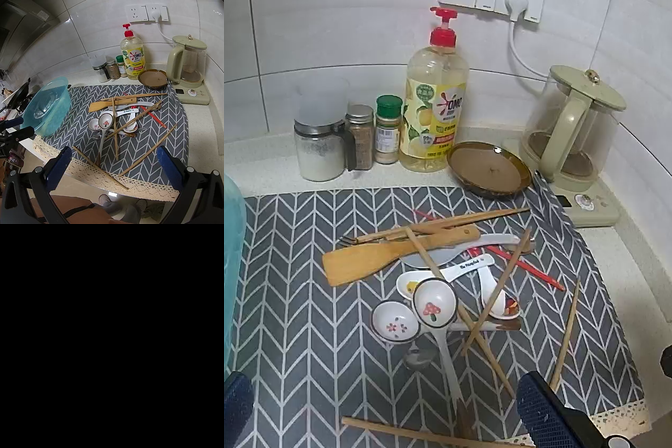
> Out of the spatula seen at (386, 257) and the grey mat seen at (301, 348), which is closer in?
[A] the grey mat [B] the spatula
[A]
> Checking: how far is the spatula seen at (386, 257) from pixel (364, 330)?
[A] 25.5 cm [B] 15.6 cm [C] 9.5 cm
[C]
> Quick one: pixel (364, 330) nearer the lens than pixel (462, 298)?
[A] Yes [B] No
[A]
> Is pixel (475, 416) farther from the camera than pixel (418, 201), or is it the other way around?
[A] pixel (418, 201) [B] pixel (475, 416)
[A]
